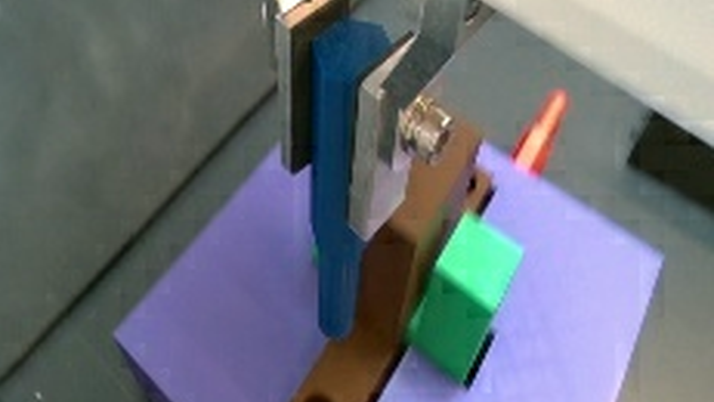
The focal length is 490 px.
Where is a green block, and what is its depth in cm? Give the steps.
Location: (474, 273)
Edges: (430, 283), (495, 311)
Size in the image = √((495 − 430)² + (311 − 283)²) = 71 px
Real size ≈ 3.0 cm
Distance = focal length × real size ÷ size in the image = 490 × 3.0 ÷ 71 = 20.7 cm
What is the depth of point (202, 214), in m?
0.376
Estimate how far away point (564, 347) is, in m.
0.261
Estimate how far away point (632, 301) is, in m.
0.273
